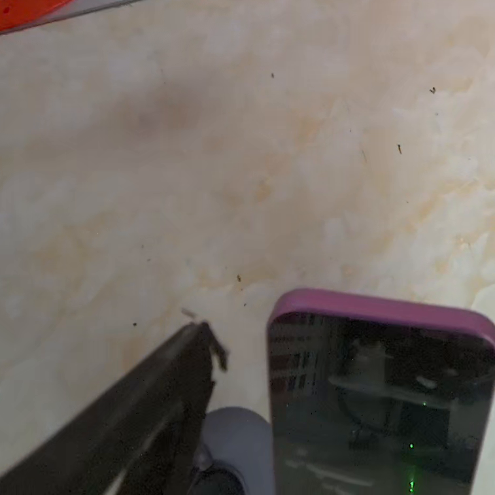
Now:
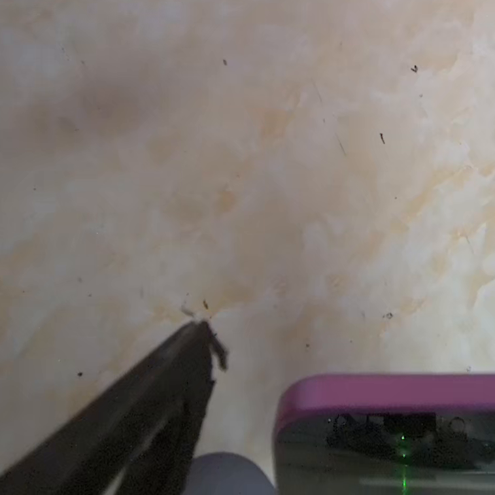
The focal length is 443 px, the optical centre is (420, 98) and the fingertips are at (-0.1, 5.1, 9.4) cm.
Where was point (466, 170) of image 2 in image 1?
[473, 184]
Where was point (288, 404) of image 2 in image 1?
[278, 307]
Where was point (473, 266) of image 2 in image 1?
[472, 271]
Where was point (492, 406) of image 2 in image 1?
[433, 326]
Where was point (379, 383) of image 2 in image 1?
[352, 301]
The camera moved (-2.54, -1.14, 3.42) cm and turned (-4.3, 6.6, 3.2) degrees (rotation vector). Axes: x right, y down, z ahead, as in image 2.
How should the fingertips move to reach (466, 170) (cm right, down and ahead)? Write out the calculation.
In image 1: (473, 184)
Lens distortion: small
Without the rotation = (473, 184) rotated by (4.3, -6.6, -3.2) degrees = (425, 148)
Disparity in x = 425 − 466 = -41 px
Pixels from centre = 425 − 420 = 5 px
Depth = (focal length × move right − pixels from centre × move ahead) ÷ disparity = (443 × (-2.54) − 5 × 3.42) ÷ (-41) = (-1125.22 − 17.1) ÷ (-41) = -1142.32 ÷ (-41) = 27.9 cm
Right of the camera ≈ 2.9 cm
Down from the camera ≈ 4.3 cm
Offset = (right, down, depth) − fingertips = (2.9, 4.3, 27.9) − (-0.1, 5.1, 9.4) = (3.0, -0.8, 18.5) cm
Would closing now pinch that exact spot? no
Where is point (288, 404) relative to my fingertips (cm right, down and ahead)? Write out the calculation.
In image 1: (278, 307)
Lens distortion: small
Without the rotation = (278, 307) rotated by (4.3, -6.6, -3.2) degrees = (237, 285)
Disparity in y = 285 − 404 = -119 px
Pixels from centre = 285 − 98 = 187 px
Depth = (focal length × move down − pixels from centre × move ahead) ÷ disparity = (443 × (-1.14) − 187 × 3.42) ÷ (-119) = (-505.02 − 639.54) ÷ (-119) = -1144.56 ÷ (-119) = 9.6 cm
Right of the camera ≈ -2.9 cm
Down from the camera ≈ 6.2 cm
Offset = (right, down, depth) − fingertips = (-2.9, 6.2, 9.6) − (-0.1, 5.1, 9.4) = (-2.8, 1.1, 0.2) cm
Would closing now pinch that exact spot? maybe
